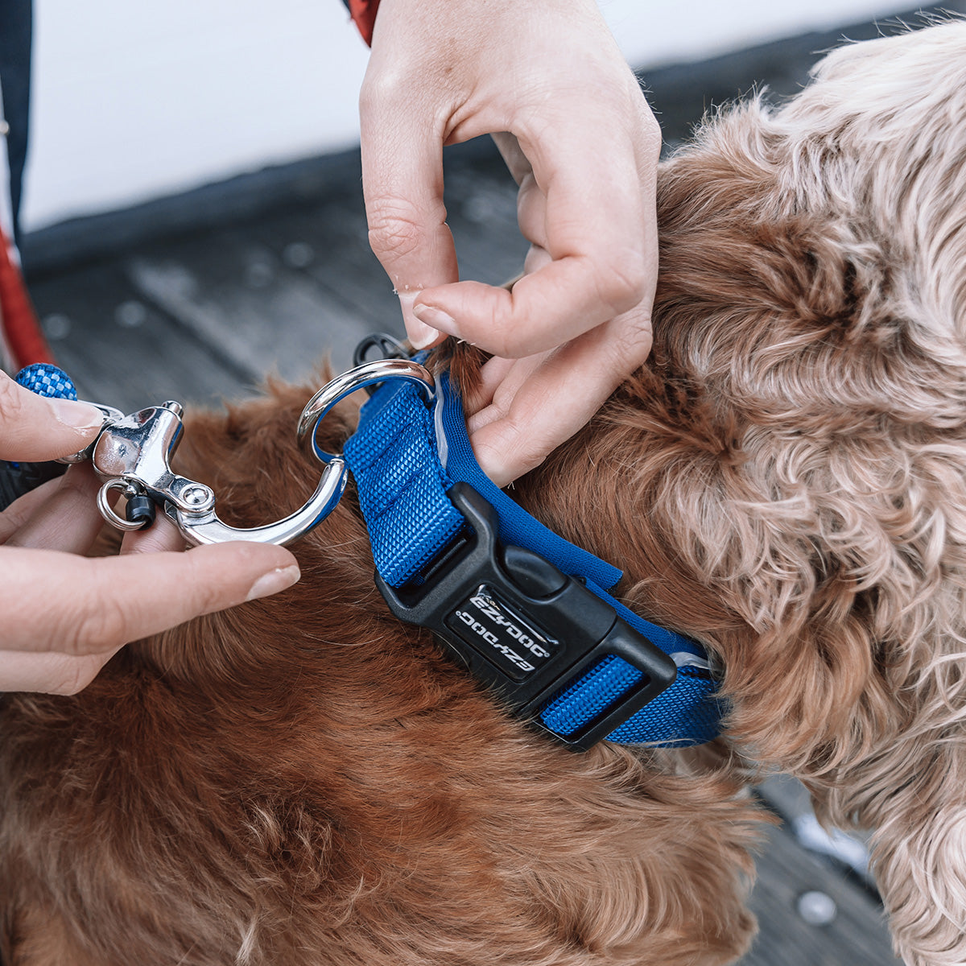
Query: Looking at the picture, what's the actual width of the black plastic buckle (cm)?
Result: Around 3.2 centimeters across.
Query: How far should the jaws open to grab the swivel clip (cm)?
Result: 2.9 centimeters or so.
Query: wondering how long the silver metal d-ring at x=351, y=387 is
Give it in cm.
Result: Probably 3.4 centimeters.
